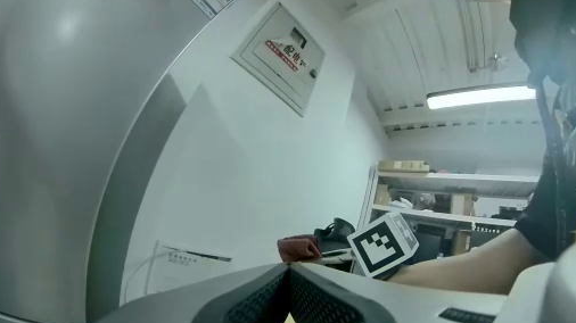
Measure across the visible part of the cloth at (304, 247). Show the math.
True span ≈ 7.6 cm
Edge pixels: (278, 250), (319, 246)
Apparent span = √((319 - 278)² + (250 - 246)²) = 41 px
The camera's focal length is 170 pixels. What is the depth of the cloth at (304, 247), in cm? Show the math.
Distance from the camera = focal length × true span / apparent span = 170 × 7.6 / 41 = 31.5 cm
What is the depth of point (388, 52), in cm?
145.9
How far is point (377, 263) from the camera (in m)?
0.192
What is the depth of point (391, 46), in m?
1.376
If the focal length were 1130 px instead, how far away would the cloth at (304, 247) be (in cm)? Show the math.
Distance from the camera = focal length × true span / apparent span = 1130 × 7.6 / 41 = 209.5 cm
